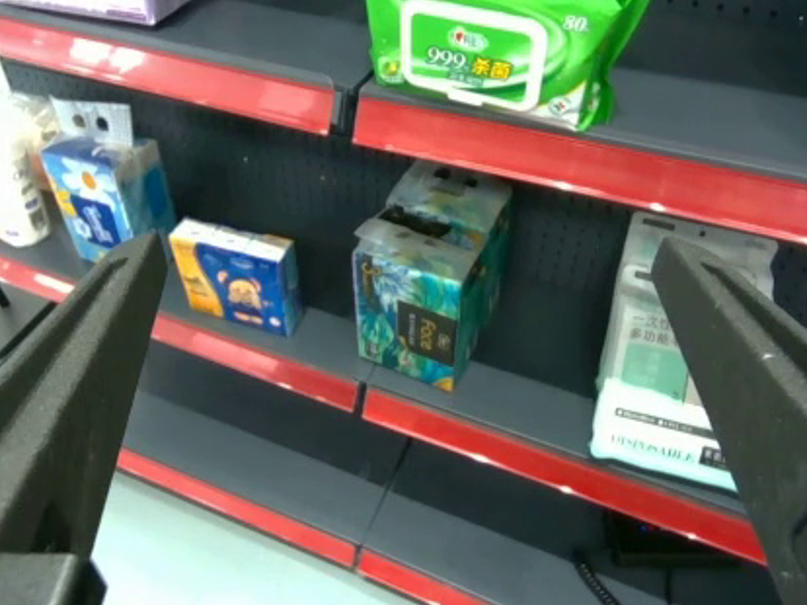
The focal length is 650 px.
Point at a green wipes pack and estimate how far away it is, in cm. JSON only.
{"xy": [499, 30], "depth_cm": 45.4}
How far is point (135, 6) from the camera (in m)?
0.601
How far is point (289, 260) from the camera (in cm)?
77.6
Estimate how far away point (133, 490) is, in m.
1.101
